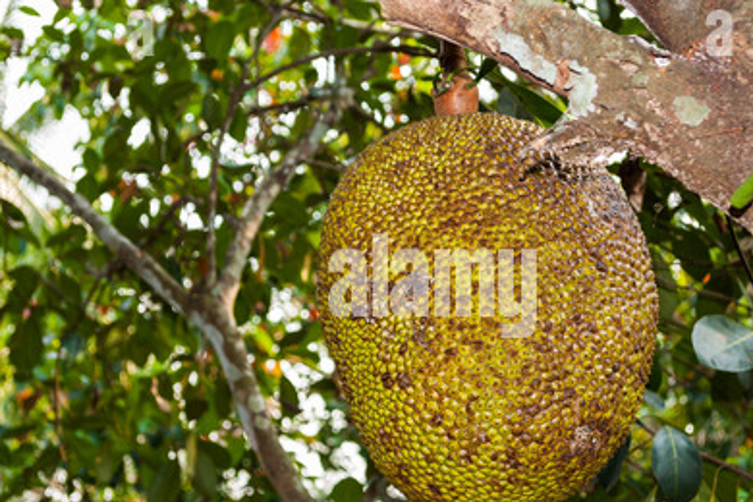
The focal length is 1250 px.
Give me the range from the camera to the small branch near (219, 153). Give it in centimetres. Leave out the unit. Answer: 181.4
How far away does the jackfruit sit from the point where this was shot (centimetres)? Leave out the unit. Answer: 99.1
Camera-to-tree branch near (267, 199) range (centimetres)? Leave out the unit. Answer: 190.9
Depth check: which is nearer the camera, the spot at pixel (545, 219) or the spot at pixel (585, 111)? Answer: spot at pixel (585, 111)
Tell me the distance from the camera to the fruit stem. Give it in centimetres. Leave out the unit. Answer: 113.6
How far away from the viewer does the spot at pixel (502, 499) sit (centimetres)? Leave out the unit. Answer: 103.2
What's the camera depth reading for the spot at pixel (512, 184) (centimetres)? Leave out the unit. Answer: 102.3
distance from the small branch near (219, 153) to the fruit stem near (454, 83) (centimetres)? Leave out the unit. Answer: 75.4
